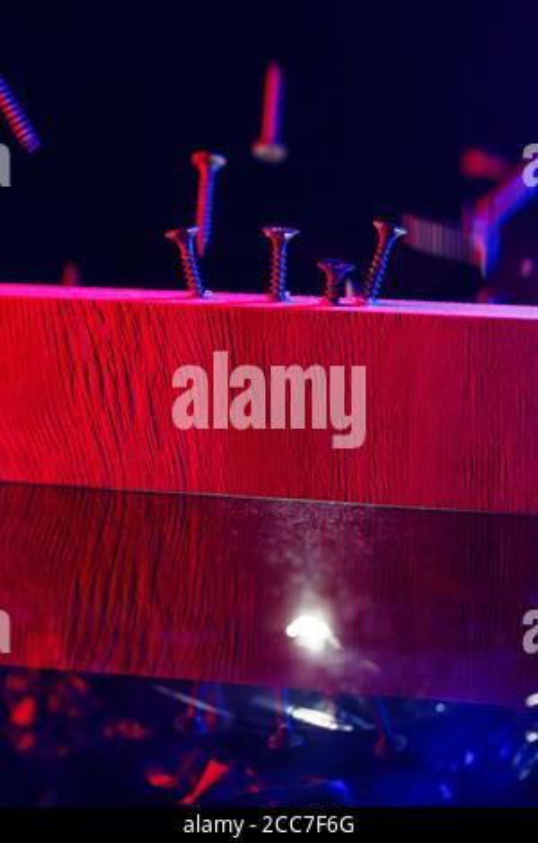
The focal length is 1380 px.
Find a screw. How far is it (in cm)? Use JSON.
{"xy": [205, 194], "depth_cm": 37.1}
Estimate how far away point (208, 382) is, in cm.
32.2
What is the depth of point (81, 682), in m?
0.24
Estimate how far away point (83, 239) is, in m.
0.41
